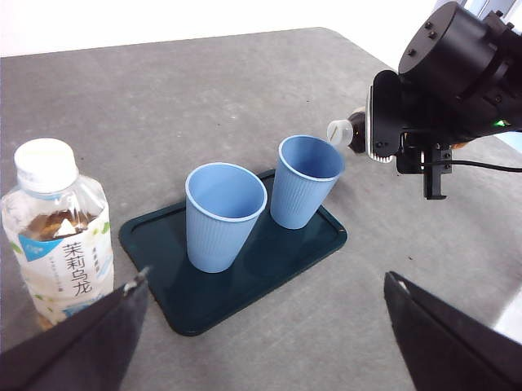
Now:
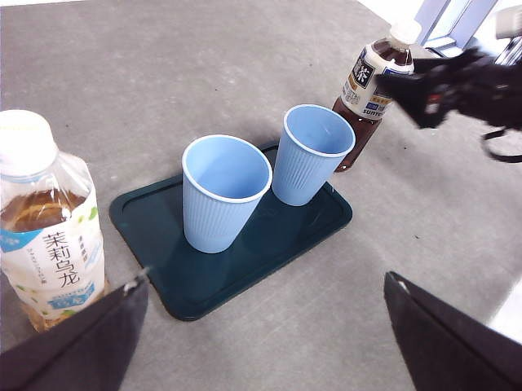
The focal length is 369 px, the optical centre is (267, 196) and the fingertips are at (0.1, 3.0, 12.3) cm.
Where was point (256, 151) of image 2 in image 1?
[252, 176]
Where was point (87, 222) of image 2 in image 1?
[100, 234]
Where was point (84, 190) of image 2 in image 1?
[99, 206]
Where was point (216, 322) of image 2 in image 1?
[216, 338]
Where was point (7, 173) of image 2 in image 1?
[34, 189]
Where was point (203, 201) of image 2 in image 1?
[204, 221]
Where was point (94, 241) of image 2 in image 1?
[105, 254]
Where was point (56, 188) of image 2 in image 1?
[76, 204]
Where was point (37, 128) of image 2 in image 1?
[62, 153]
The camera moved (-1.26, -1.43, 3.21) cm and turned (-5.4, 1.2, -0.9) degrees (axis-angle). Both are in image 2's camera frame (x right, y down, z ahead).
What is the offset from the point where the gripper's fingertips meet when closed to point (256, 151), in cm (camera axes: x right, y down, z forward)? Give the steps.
Same point in image 1: (252, 176)
Lens distortion: small
Corrected for the turn = (252, 176) rotated by (5.4, -1.2, 0.9) degrees = (245, 140)
Shift in x = 245 - 256 = -11 px
Pixels from centre = 245 - 267 = -22 px
Depth = (focal length · move right - pixels from centre · move ahead) / shift = (369 · (-1.26) - (-22) · 3.21) / (-11) = (-464.94 - (-70.62)) / (-11) = -394.32 / (-11) = 35.8 cm
Right of the camera = (x - centre x) · depth / focal length = (256 - 267) · 35.8 / 369 = -1.1 cm
Down from the camera = (y - centre y) · depth / focal length = (151 - 196) · 35.8 / 369 = -4.4 cm
Offset = (right, down, depth) - fingertips = (-1.1, -4.4, 35.8) - (0.1, 3.0, 12.3) = (-1.2, -7.4, 23.5) cm
Between the fingers? no
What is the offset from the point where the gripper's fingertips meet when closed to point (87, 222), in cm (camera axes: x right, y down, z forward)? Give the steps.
Same point in image 1: (100, 234)
Lens distortion: small
Corrected for the turn = (100, 234) rotated by (5.4, -1.2, 0.9) degrees = (91, 197)
Shift in y = 197 - 222 = -25 px
Pixels from centre = 197 - 196 = 1 px
Depth = (focal length · move down - pixels from centre · move ahead) / shift = (369 · (-1.43) - 1 · 3.21) / (-25) = (-527.67 - 3.21) / (-25) = -530.88 / (-25) = 21.2 cm
Right of the camera = (x - centre x) · depth / focal length = (87 - 267) · 21.2 / 369 = -10.3 cm
Down from the camera = (y - centre y) · depth / focal length = (222 - 196) · 21.2 / 369 = 1.5 cm
Offset = (right, down, depth) - fingertips = (-10.3, 1.5, 21.2) - (0.1, 3.0, 12.3) = (-10.4, -1.5, 8.9) cm
Between the fingers? no
